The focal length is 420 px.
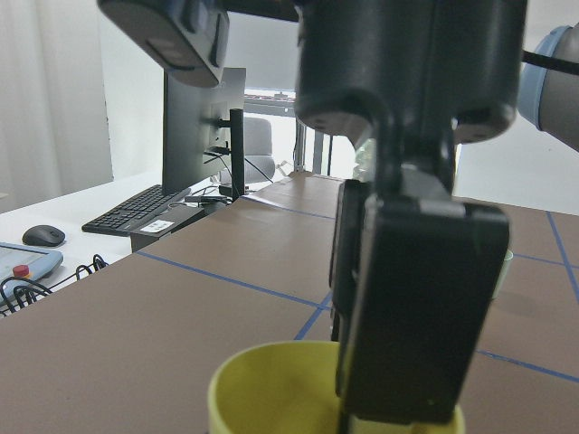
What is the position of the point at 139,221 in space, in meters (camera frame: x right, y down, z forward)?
(-0.398, 0.009, 1.116)

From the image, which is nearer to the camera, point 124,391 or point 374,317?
point 374,317

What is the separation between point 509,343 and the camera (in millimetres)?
617

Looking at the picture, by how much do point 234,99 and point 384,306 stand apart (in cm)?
123.5

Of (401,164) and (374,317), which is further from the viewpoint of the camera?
(401,164)

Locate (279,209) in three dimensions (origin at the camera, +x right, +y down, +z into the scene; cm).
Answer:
(-2.8, -2.5, 111.5)

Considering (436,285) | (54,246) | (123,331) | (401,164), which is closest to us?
(436,285)

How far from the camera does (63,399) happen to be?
1.563ft

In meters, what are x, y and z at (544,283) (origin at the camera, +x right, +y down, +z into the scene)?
(0.487, 0.124, 0.801)

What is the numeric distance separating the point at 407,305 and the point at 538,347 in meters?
0.619

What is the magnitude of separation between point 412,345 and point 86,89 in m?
2.093

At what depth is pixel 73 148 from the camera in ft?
6.536

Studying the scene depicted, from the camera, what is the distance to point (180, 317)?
0.638 meters

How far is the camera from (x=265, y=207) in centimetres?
111.7

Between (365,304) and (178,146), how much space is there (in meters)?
0.953

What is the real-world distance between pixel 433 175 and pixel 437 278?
0.158 ft

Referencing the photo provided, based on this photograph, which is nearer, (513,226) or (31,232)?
(31,232)

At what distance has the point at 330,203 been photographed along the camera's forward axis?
1177 mm

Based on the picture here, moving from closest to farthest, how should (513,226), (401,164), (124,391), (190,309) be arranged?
(401,164), (124,391), (190,309), (513,226)

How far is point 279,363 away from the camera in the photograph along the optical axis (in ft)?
0.523

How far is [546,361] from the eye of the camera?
581mm

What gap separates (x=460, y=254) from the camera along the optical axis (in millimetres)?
105

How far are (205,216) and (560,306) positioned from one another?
2.694ft
